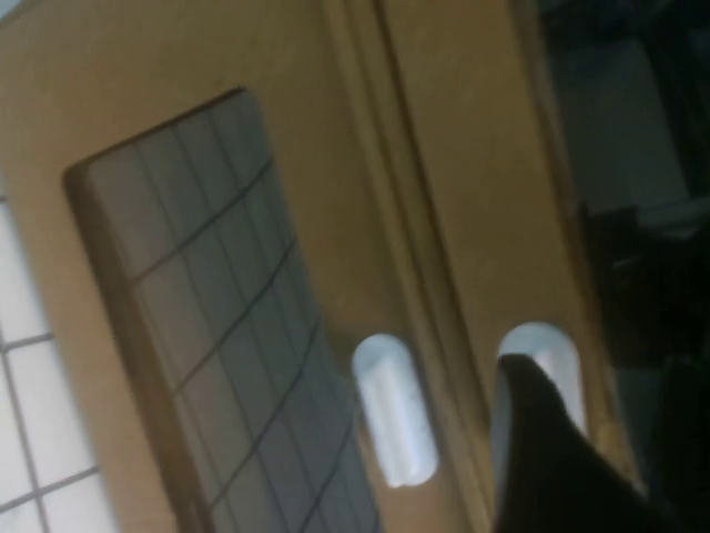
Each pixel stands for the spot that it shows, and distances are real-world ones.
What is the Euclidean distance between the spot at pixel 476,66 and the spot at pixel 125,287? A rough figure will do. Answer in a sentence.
The distance separating the spot at pixel 476,66 and the spot at pixel 125,287 is roughly 5 inches.
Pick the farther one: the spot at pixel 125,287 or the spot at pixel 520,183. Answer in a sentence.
Of the two, the spot at pixel 125,287 and the spot at pixel 520,183, the farther is the spot at pixel 125,287.
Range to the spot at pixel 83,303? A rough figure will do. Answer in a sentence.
The camera sees the spot at pixel 83,303 at a depth of 9 inches.
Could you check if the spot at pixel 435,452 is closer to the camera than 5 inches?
nope
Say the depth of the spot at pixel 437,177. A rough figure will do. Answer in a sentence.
The distance from the camera to the spot at pixel 437,177 is 6 inches.
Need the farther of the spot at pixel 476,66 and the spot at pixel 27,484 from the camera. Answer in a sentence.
Between the spot at pixel 476,66 and the spot at pixel 27,484, the object deeper in the scene is the spot at pixel 27,484.
